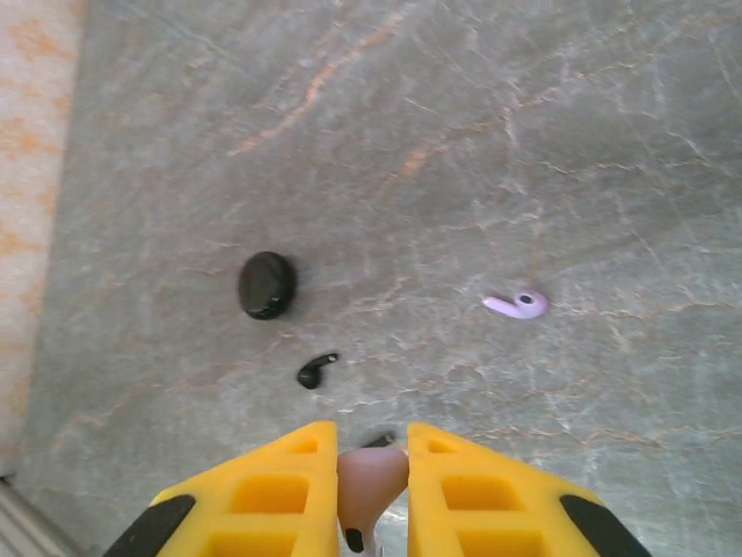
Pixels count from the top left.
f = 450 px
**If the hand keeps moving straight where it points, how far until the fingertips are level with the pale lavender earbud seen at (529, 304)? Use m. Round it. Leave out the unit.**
0.12

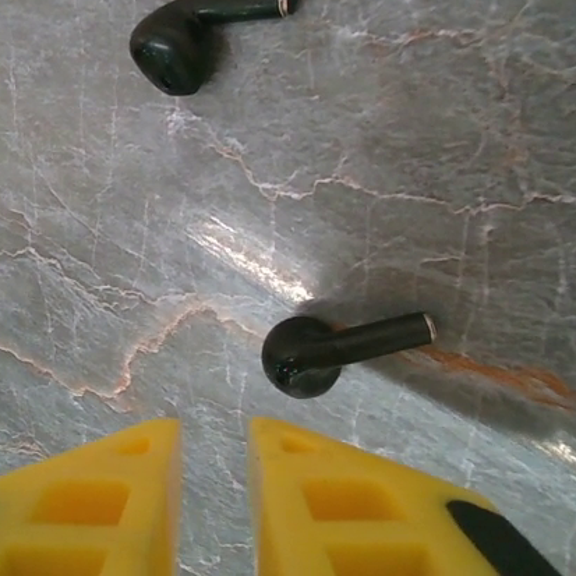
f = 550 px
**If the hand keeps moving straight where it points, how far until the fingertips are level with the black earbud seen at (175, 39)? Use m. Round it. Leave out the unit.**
0.04

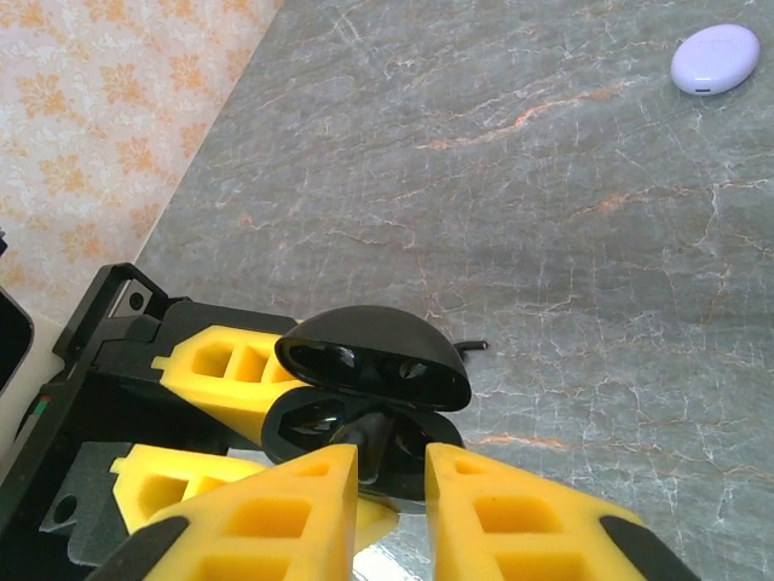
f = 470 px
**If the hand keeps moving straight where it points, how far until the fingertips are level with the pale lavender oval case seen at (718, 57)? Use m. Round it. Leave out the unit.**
0.28

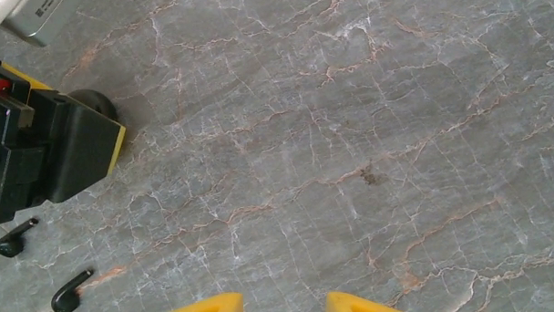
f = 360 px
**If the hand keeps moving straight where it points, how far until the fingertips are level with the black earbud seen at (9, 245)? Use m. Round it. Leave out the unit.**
0.14

